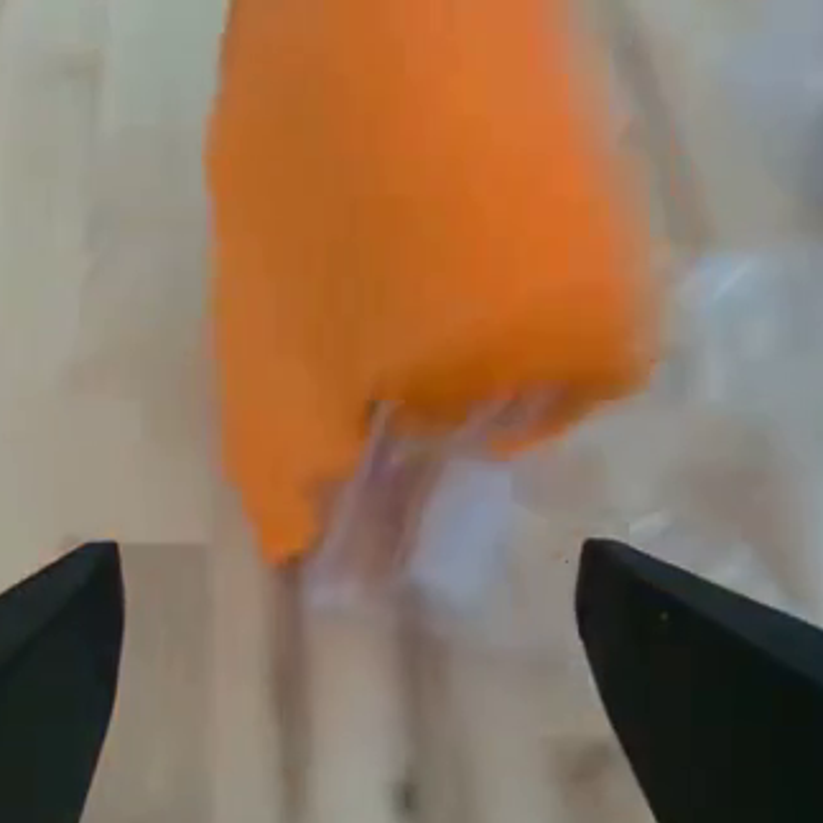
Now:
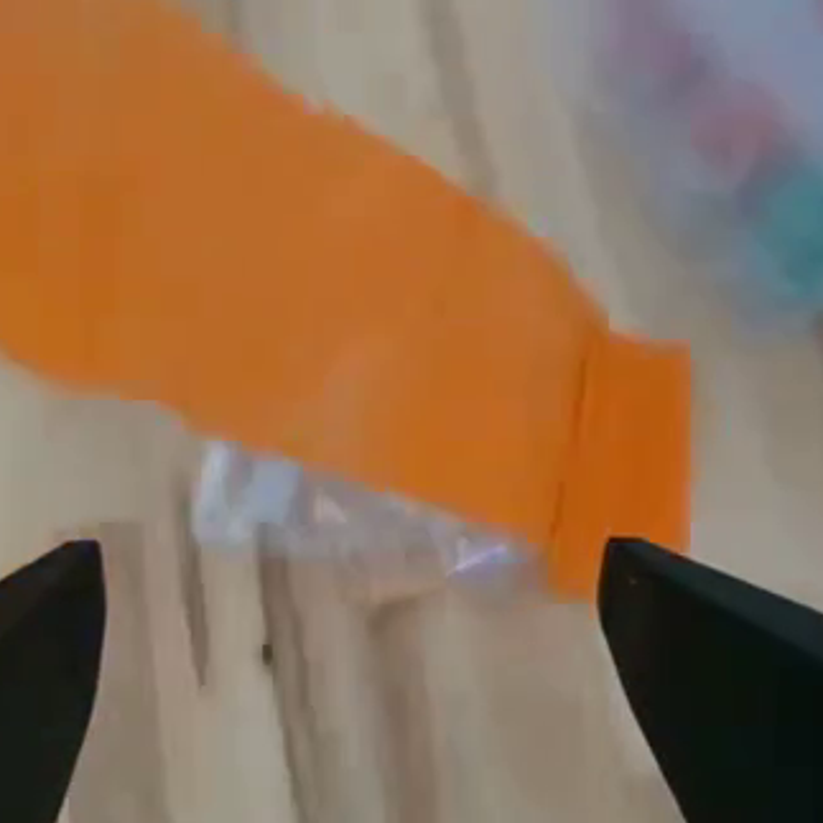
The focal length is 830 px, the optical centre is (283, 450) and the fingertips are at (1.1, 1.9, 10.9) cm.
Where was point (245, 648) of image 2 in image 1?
[372, 784]
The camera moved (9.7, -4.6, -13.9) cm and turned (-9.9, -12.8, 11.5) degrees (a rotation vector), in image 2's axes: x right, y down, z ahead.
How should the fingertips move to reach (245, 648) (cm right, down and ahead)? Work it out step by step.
In image 1: (372, 784)
Lens distortion: small
Corrected for the turn = (372, 784) rotated by (9.9, 12.8, -11.5) degrees = (609, 598)
Disparity in x = 609 - 245 = 364 px
Pixels from centre = 609 - 283 = 326 px
Depth = (focal length * move right - pixels from centre * move ahead) / disparity = (830 * 9.7 - 326 * (-13.9)) / 364 = (8051 - (-4531.4)) / 364 = 12582.4 / 364 = 34.6 cm
Right of the camera = (x - centre x) * depth / focal length = (245 - 283) * 34.6 / 830 = -1.6 cm
Down from the camera = (y - centre y) * depth / focal length = (648 - 450) * 34.6 / 830 = 8.3 cm
From the fingertips = (right, down, depth) - fingertips = (-1.6, 8.3, 34.6) - (1.1, 1.9, 10.9) = (-2.7, 6.4, 23.7) cm
If I closed now, would that point be between the fingertips? no
